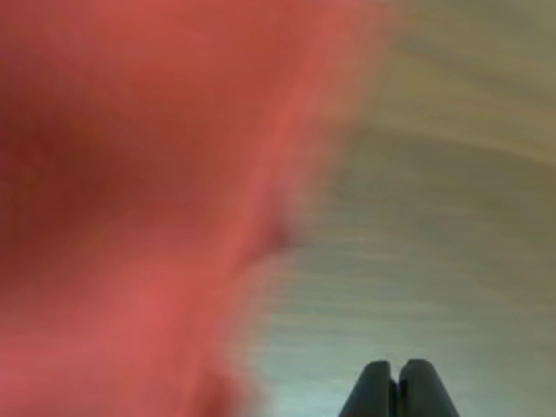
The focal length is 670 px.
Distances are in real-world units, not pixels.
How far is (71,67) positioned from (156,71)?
2.9 centimetres

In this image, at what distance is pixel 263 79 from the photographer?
274 mm

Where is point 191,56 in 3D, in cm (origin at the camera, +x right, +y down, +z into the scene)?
(-3.1, -5.7, 25.6)

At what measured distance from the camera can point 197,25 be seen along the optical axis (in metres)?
0.26

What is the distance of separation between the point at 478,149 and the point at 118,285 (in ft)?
0.64

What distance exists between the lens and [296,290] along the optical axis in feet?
0.97

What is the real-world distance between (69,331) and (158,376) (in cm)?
3.8

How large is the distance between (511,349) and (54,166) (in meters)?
0.26

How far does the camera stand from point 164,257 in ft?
0.85

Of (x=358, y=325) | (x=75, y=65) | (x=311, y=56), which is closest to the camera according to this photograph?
(x=75, y=65)

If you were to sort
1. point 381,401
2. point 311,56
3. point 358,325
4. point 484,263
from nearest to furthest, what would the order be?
point 381,401
point 311,56
point 358,325
point 484,263

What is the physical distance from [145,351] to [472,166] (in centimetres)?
18.7

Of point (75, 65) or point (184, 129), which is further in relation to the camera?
point (184, 129)

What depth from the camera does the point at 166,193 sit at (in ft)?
0.84

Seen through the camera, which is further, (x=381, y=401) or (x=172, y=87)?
(x=172, y=87)

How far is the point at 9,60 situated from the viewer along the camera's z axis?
0.23m

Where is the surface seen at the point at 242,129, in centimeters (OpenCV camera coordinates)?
(-1.3, -3.2, 27.1)

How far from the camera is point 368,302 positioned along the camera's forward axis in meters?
0.32

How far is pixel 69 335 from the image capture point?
0.25 m

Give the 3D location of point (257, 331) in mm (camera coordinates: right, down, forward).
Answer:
(-7, 50, 287)

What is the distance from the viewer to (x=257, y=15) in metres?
0.27

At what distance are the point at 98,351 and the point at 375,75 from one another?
164 millimetres

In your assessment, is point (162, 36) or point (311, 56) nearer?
point (162, 36)
